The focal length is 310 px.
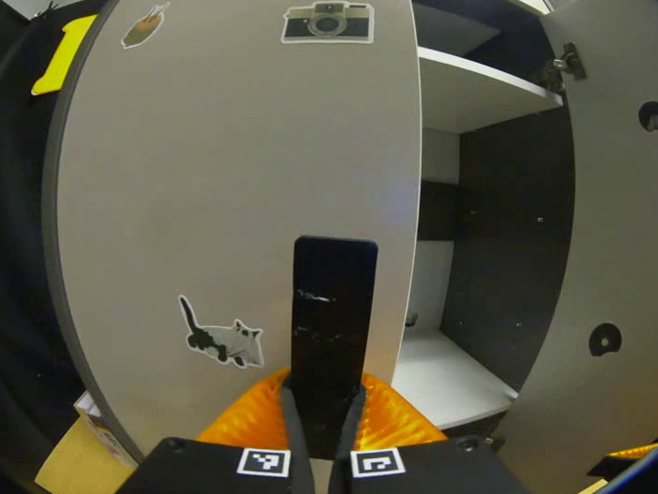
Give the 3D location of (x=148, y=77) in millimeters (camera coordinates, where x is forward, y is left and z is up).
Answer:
(126, 107, 113)

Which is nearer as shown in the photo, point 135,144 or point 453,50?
point 135,144

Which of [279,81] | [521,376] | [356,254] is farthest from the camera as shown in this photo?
[521,376]

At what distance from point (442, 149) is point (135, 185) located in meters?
0.472

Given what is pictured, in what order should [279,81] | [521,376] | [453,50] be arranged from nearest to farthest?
[279,81], [521,376], [453,50]

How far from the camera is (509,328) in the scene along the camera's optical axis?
0.351 m

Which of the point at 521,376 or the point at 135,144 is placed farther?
the point at 521,376

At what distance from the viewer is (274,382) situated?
123mm

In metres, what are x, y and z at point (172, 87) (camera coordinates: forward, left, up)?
(0.131, 0.089, 0.103)

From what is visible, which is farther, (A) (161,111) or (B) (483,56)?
(B) (483,56)

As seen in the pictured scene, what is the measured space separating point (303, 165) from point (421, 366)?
1.295 ft

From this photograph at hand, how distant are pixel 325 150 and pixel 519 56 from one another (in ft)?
1.253

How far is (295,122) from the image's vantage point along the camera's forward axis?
0.148 metres

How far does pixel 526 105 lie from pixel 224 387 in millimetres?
468

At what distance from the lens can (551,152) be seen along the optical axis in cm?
27.3

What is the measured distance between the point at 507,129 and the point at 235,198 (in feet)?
1.331

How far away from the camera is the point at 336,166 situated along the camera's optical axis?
0.155 m

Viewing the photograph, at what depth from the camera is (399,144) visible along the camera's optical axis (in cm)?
15.9

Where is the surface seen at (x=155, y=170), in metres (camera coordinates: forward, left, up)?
(0.138, 0.094, 0.046)

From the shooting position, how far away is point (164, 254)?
14.7cm

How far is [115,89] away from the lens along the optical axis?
122 mm

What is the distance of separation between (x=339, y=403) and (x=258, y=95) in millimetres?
178

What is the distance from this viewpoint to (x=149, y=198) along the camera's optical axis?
0.460 feet
